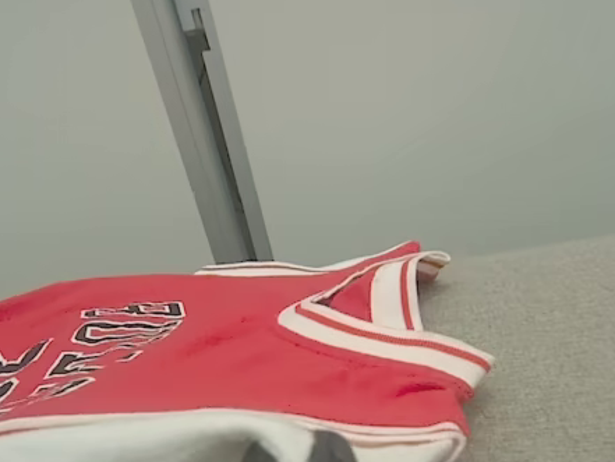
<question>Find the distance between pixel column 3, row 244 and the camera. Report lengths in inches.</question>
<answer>30.9in</answer>
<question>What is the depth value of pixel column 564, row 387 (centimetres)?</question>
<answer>25.6cm</answer>
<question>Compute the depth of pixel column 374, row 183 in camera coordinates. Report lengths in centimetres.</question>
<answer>71.1cm</answer>
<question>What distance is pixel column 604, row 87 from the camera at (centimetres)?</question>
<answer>65.4cm</answer>
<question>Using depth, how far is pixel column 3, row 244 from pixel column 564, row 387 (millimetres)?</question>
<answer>692mm</answer>
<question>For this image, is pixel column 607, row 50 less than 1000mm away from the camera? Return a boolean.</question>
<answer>true</answer>
